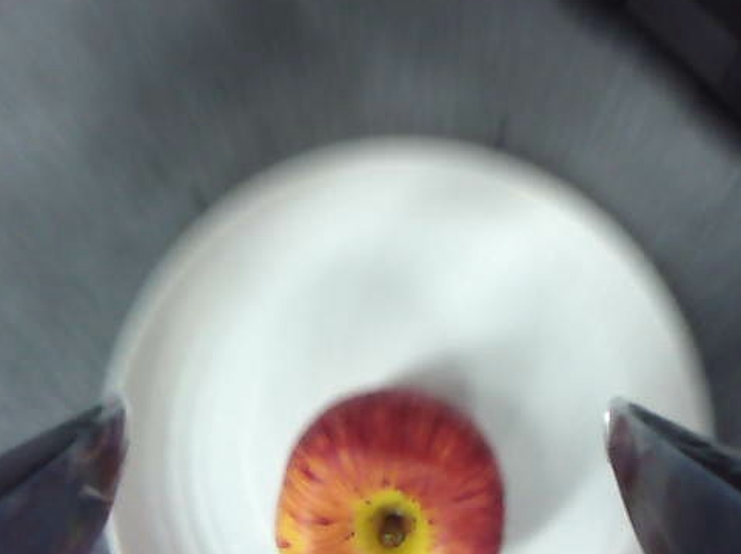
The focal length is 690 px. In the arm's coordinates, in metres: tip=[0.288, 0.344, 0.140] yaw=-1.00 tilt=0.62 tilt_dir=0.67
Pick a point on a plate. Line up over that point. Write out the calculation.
Plate: pixel (330, 302)
Going straight down, the gripper lands at: (383, 430)
Offset right in the image ~ -0.022 m
Offset up in the image ~ 0.047 m
Image right, in the arm's axes = (cos(yaw), sin(yaw)) = (cos(-1.00), sin(-1.00)) = (0.540, -0.841)
Image up, in the arm's axes = (-sin(yaw), cos(yaw)) = (0.841, 0.540)
Move = offset right * image right + offset up * image up = -0.022 * (0.540, -0.841) + 0.047 * (0.841, 0.540) = (0.028, 0.044) m
New position = tip + move = (0.288, 0.344) + (0.028, 0.044) = (0.316, 0.388) m
Distance to move = sqrt(0.028**2 + 0.044**2) = 0.052 m
Already lined up (within 0.02 m)? 0.052 >= 0.02, so no
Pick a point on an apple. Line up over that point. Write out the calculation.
Apple: pixel (392, 517)
Going straight down, the gripper lands at: (383, 430)
Offset right in the image ~ 0.003 m
Offset up in the image ~ -0.023 m
Image right, in the arm's axes = (cos(yaw), sin(yaw)) = (cos(-1.00), sin(-1.00)) = (0.540, -0.841)
Image up, in the arm's axes = (-sin(yaw), cos(yaw)) = (0.841, 0.540)
Move = offset right * image right + offset up * image up = 0.003 * (0.540, -0.841) + (-0.023) * (0.841, 0.540) = (-0.018, -0.015) m
New position = tip + move = (0.288, 0.344) + (-0.018, -0.015) = (0.270, 0.329) m
Distance to move = sqrt((-0.018)**2 + (-0.015)**2) = 0.023 m
Already lined up (within 0.02 m)? 0.023 >= 0.02, so no
